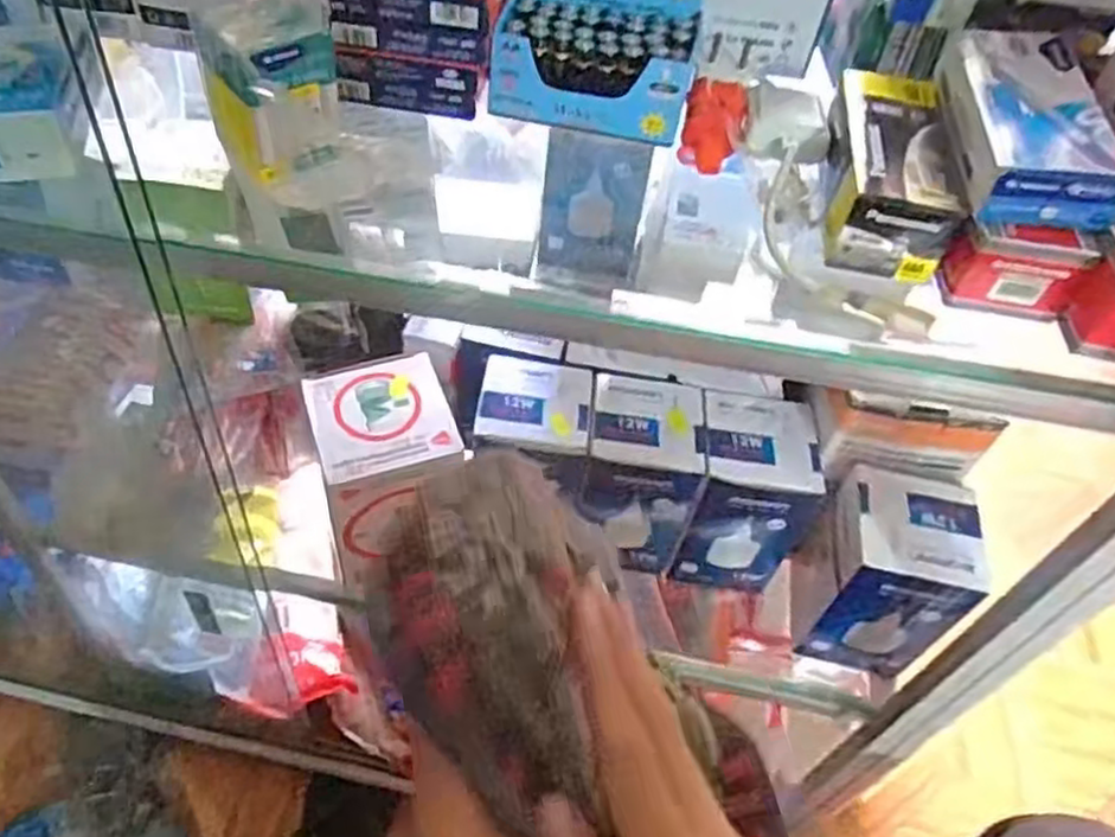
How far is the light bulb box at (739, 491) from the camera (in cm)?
66.7
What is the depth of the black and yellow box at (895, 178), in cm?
45.6
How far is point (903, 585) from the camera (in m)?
0.585
